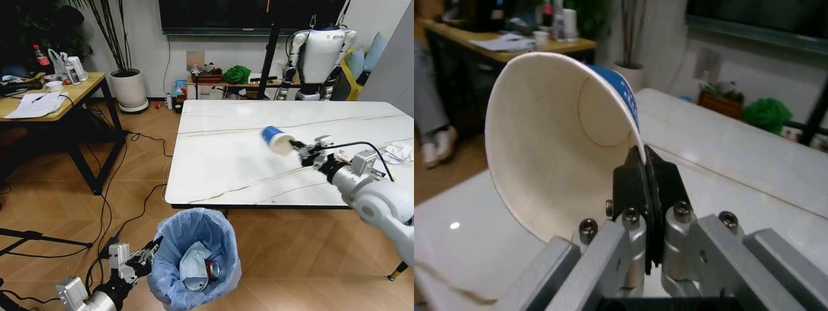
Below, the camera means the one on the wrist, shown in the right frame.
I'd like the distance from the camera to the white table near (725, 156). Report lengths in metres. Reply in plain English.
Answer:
Along the camera's viewing axis, the white table near (725, 156) is 0.52 metres out.
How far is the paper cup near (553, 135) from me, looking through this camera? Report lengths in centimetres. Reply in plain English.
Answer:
The paper cup near (553, 135) appears at a camera distance of 18 centimetres.
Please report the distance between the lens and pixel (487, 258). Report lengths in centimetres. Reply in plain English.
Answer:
From where the picture was taken, pixel (487, 258) is about 27 centimetres away.
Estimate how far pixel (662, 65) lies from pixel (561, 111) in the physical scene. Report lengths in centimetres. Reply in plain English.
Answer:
The straight-line distance between pixel (561, 111) and pixel (662, 65) is 229 centimetres.
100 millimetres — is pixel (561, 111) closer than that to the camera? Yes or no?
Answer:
No.
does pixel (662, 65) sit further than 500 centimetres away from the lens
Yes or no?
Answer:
No.
